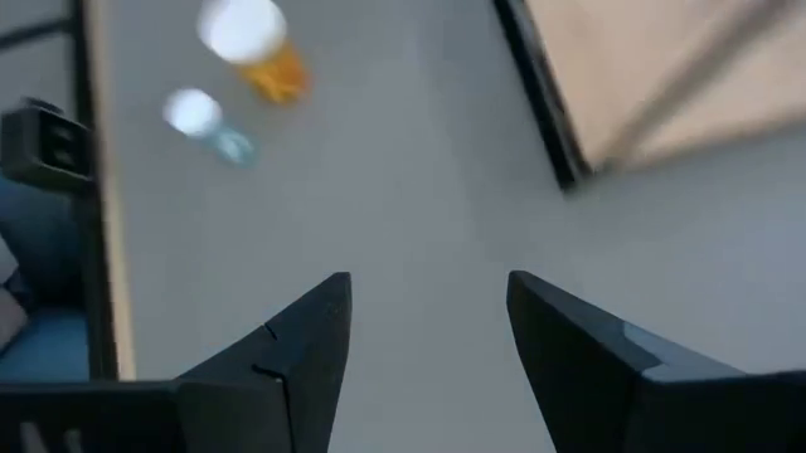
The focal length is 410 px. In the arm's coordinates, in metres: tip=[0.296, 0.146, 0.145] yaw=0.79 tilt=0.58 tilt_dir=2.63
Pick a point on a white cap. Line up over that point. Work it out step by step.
White cap: at (192, 111)
Going straight down, the gripper lands at: (455, 305)
Error right in the picture ≈ -0.143 m
Error up in the picture ≈ 0.106 m
Picture right, in the arm's axes = (cos(yaw), sin(yaw)) = (cos(0.79), sin(0.79)) = (0.704, 0.710)
Picture up, in the arm's axes = (-sin(yaw), cos(yaw)) = (-0.710, 0.704)
Move = error right · picture right + error up · picture up = -0.143 · (0.704, 0.710) + 0.106 · (-0.710, 0.704) = (-0.176, -0.027) m
Goal = tip + move = (0.296, 0.146) + (-0.176, -0.027) = (0.120, 0.119) m
Length of the move = √((-0.176)² + (-0.027)²) = 0.178 m
Lined up before moving (within 0.02 m)? 0.178 ≥ 0.02, so no
